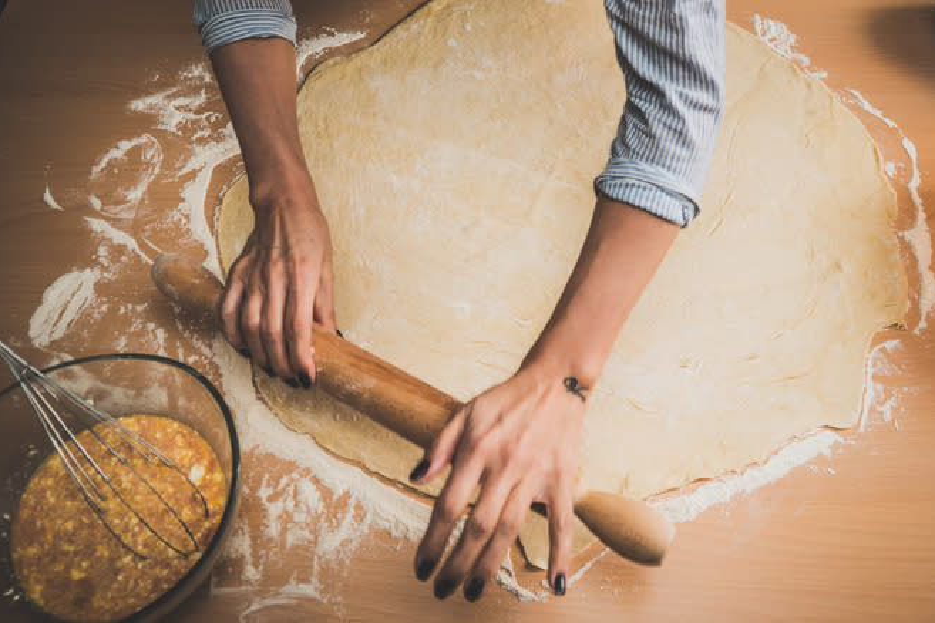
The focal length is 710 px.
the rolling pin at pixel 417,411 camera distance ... 20.2 inches
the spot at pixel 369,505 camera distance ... 22.7 inches
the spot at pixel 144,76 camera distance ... 30.2 inches
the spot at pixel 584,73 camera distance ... 29.4 inches
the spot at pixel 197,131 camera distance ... 28.8 inches
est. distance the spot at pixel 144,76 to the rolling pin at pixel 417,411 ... 21.1 inches
